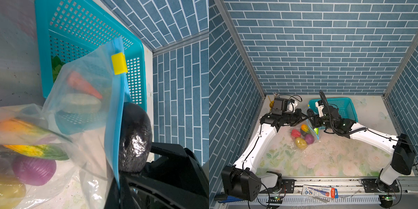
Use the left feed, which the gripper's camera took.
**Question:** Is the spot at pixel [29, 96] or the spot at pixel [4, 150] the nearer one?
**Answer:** The spot at pixel [4, 150].

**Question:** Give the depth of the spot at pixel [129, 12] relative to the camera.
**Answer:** ~51.6 centimetres.

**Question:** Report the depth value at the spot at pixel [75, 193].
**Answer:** ~32.8 centimetres.

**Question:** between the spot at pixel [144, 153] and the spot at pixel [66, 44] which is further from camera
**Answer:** The spot at pixel [66, 44].

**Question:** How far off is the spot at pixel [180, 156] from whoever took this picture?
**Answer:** ~11.6 centimetres.

